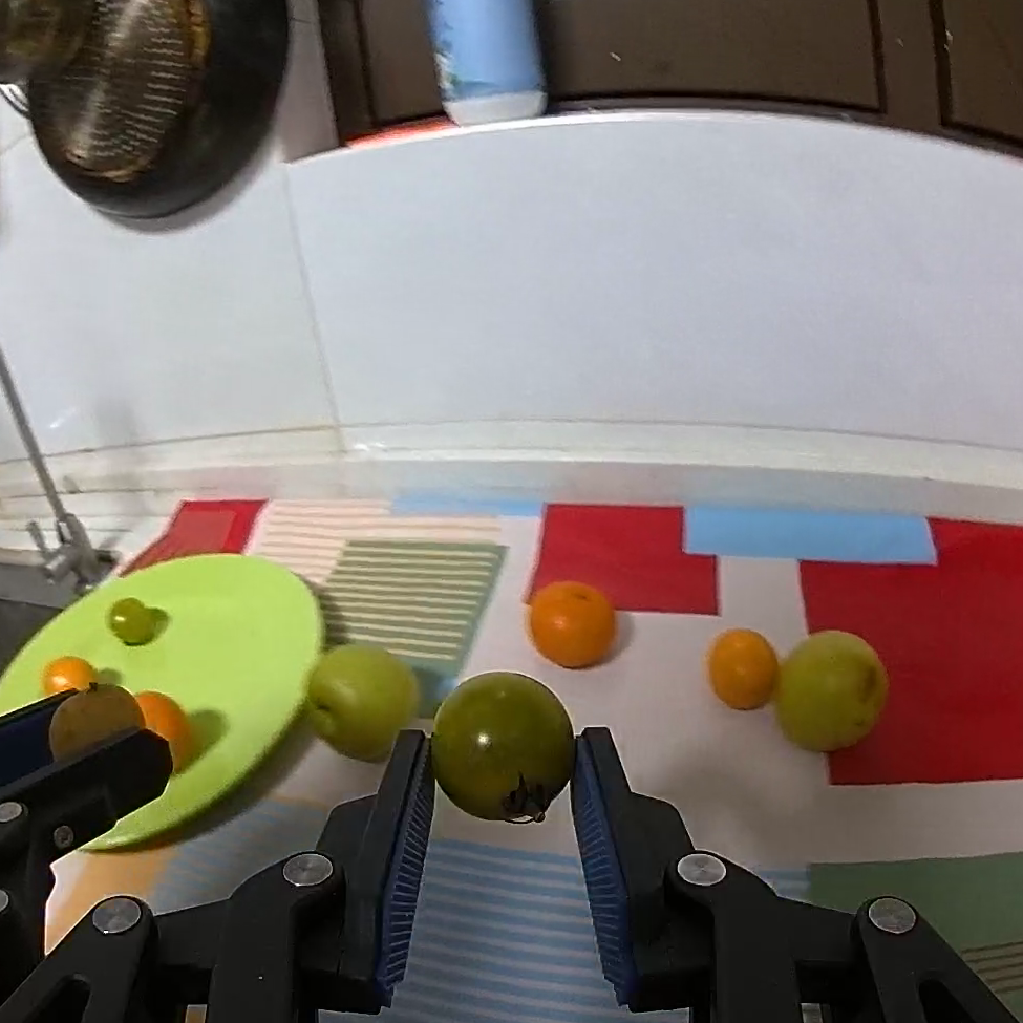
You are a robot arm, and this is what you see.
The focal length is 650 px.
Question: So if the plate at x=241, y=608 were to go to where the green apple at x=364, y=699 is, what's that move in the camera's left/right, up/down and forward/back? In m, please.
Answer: right 0.097 metres, then down 0.030 metres, then back 0.106 metres

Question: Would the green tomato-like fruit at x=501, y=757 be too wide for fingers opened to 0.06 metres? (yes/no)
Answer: no

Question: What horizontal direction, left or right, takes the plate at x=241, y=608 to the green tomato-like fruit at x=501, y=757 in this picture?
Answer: right

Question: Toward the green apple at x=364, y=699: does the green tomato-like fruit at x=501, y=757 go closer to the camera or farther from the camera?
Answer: farther

